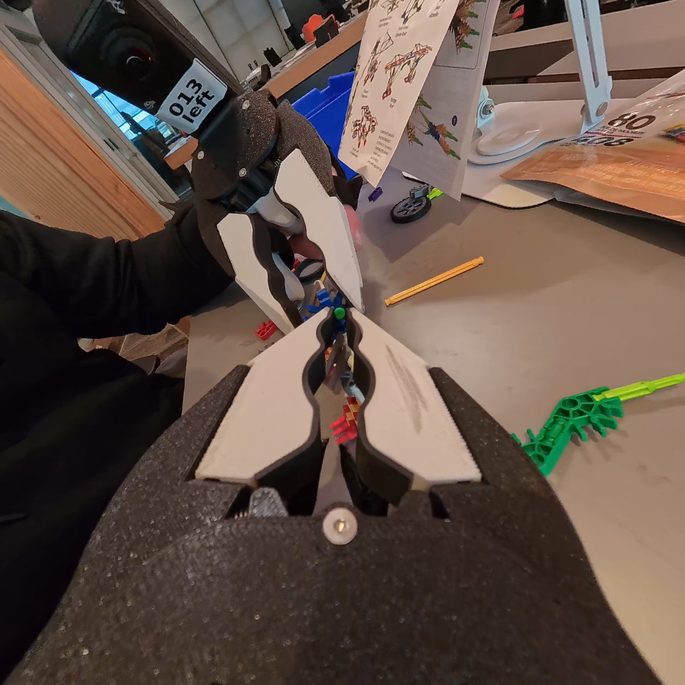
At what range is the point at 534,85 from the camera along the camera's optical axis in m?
0.389

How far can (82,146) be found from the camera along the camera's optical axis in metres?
0.671

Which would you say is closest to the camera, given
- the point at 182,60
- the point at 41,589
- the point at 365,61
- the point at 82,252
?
the point at 182,60

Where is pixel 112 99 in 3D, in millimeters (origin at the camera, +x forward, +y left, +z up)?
(4622, 3692, 3910)

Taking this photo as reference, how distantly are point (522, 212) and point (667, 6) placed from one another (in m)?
0.414

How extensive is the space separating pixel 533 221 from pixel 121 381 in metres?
0.441

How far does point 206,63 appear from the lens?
0.158 m

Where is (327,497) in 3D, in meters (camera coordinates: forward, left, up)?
(0.179, 0.009, -0.096)

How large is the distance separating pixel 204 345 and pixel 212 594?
34.7cm

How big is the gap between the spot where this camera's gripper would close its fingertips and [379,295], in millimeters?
128

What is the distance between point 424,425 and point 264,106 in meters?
0.201

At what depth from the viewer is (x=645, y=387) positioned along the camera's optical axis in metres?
0.135

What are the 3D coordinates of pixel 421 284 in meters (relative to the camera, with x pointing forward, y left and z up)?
(0.248, -0.069, 0.050)

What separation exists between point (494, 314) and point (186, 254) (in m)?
0.325

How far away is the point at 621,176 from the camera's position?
20.5 centimetres

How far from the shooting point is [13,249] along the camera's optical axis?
0.974ft

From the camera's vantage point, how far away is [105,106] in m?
4.566

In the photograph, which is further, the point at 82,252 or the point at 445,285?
the point at 82,252

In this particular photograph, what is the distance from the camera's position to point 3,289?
0.878 ft

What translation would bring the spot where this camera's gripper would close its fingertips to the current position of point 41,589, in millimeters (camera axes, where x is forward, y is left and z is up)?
(50, 212, -189)

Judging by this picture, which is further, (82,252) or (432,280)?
(82,252)

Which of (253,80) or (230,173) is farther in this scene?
(253,80)

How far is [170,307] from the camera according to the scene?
1.259ft

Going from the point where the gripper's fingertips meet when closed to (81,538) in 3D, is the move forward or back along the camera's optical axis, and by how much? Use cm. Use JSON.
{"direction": "forward", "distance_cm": 7.1}

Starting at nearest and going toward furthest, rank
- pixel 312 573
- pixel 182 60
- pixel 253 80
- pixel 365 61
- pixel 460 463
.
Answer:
pixel 312 573
pixel 460 463
pixel 182 60
pixel 365 61
pixel 253 80

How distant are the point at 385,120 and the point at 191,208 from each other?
231mm

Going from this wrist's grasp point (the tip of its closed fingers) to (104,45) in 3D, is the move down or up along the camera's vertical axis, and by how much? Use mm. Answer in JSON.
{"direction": "up", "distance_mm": 113}
